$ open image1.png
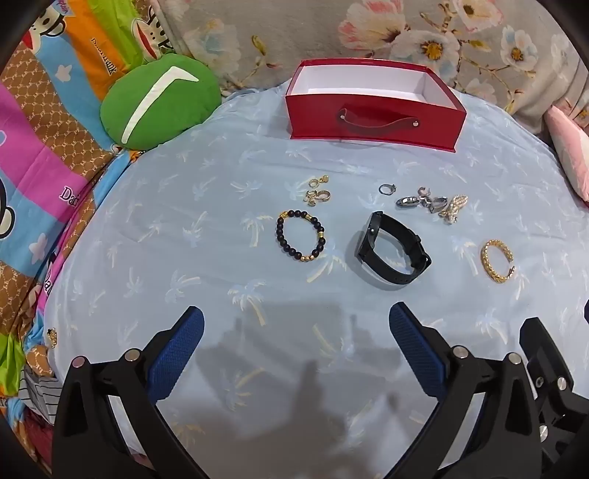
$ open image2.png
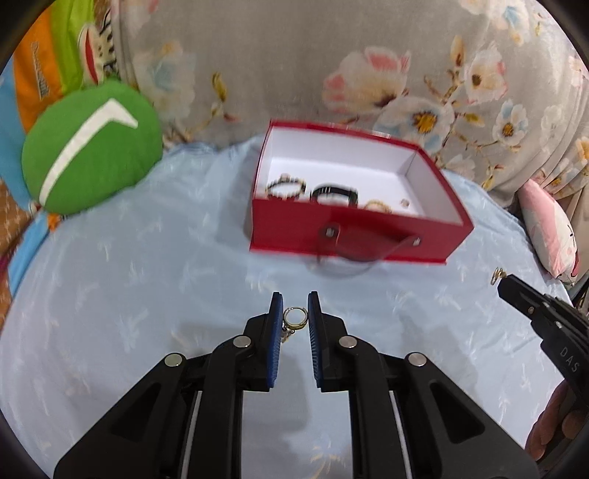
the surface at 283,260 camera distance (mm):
297
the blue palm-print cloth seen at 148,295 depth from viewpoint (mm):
226
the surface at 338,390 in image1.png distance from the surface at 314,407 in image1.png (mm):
26
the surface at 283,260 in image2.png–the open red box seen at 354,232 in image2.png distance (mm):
98
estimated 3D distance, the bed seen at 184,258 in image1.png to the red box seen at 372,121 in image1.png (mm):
362
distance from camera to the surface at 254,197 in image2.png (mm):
241
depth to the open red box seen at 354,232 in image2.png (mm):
278
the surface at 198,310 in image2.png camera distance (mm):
228
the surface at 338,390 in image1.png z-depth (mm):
161
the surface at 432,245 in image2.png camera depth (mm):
296
